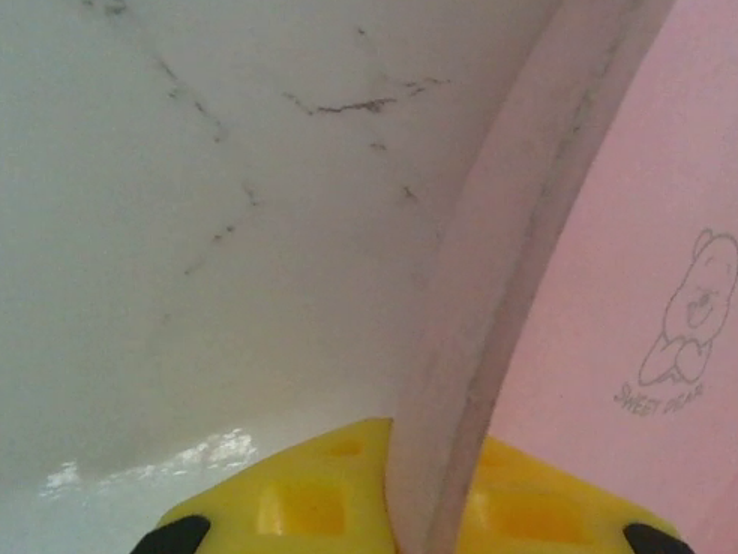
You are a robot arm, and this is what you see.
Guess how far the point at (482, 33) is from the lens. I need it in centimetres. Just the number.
9.4
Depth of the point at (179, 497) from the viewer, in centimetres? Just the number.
9.6
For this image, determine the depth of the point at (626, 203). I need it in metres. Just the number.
0.105
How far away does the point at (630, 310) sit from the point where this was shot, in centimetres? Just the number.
11.6
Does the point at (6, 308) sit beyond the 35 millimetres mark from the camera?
yep
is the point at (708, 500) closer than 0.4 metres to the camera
yep
